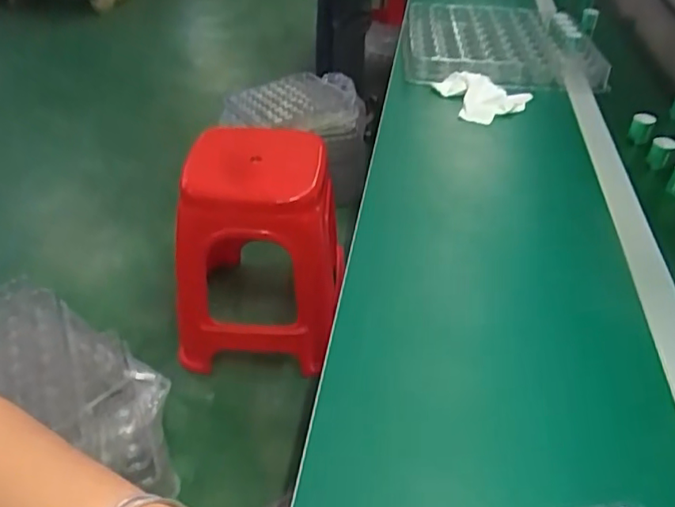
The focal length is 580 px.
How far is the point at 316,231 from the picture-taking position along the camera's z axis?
119.9 centimetres

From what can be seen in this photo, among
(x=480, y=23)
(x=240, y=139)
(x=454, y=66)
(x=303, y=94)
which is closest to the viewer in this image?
(x=454, y=66)

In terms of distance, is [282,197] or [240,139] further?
[240,139]

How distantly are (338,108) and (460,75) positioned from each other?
923 millimetres

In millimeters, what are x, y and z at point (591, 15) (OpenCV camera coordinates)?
(535, -501, 1186)

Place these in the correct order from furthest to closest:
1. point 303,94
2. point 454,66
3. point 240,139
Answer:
point 303,94 > point 240,139 > point 454,66

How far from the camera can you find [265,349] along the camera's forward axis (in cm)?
134.8

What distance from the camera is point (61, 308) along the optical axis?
982 mm

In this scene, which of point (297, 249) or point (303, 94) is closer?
point (297, 249)

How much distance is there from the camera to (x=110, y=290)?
1904 millimetres

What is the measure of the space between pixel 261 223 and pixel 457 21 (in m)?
0.55

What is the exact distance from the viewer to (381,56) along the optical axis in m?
2.52

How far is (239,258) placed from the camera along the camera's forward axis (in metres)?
1.67

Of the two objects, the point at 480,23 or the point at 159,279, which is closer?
the point at 480,23

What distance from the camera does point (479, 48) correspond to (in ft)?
3.91

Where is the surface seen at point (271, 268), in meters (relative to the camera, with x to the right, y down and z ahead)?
(-0.188, 0.042, 1.668)

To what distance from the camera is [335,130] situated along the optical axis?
177.8 cm

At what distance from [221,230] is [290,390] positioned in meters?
0.38

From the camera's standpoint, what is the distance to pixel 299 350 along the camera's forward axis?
1.33 meters

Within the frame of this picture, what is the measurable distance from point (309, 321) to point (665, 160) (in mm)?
814

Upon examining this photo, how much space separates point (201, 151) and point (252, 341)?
1.440 ft

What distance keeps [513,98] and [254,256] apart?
948 millimetres

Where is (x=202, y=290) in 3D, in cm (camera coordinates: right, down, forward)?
(-29.3, 8.0, 127.1)
